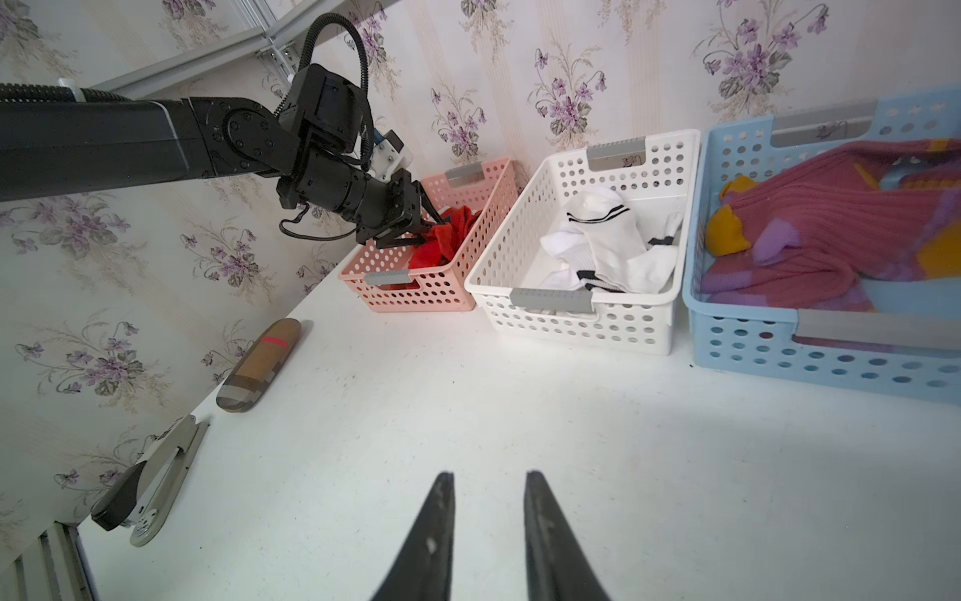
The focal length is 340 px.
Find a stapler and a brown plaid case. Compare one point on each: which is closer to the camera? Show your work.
Stapler: at (151, 479), depth ≈ 41.5 cm
Brown plaid case: at (259, 364), depth ≈ 51.7 cm
Depths: 41.5 < 51.7
Closer to the camera: stapler
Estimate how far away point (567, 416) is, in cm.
31.4
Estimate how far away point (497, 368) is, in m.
0.382
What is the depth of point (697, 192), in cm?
33.2
